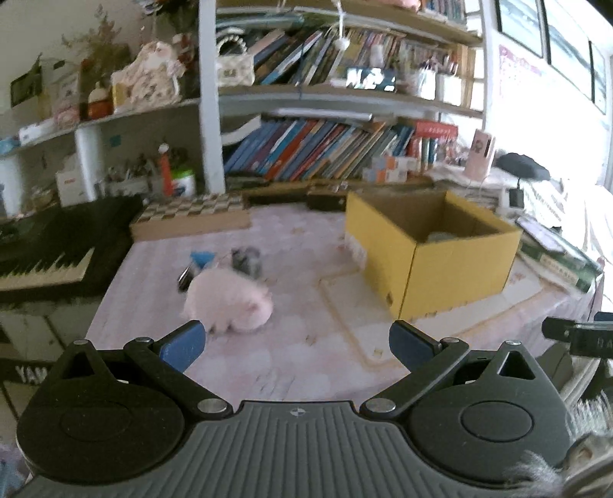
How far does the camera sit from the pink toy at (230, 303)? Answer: around 13.1 inches
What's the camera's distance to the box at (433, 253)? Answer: around 12.6 inches
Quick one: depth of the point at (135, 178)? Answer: around 30.9 inches
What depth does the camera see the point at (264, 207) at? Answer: around 30.0 inches
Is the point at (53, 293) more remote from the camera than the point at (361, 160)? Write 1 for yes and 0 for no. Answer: 0
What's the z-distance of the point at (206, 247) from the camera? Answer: around 22.2 inches
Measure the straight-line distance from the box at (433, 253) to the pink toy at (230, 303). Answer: around 9.9 inches
